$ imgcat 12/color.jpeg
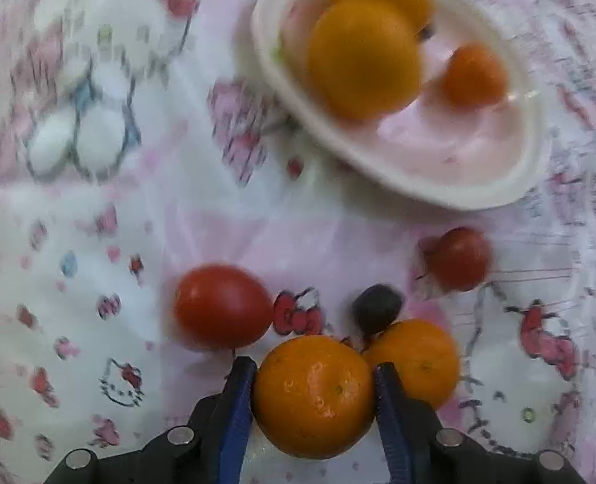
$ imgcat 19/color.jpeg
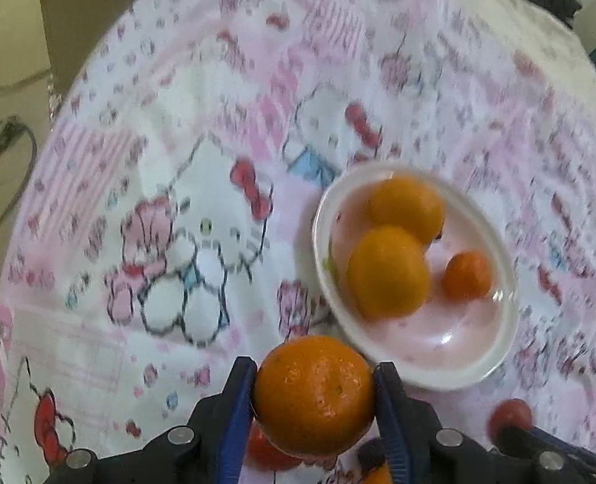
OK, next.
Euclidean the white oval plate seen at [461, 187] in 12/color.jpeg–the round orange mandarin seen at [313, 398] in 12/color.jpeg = 0.134 metres
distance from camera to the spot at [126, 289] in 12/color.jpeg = 0.123 metres
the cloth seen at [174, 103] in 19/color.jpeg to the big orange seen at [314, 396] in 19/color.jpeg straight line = 0.248 metres
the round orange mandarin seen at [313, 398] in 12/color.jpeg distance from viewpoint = 0.095 metres
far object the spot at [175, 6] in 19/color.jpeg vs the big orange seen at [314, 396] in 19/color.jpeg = the spot at [175, 6] in 19/color.jpeg
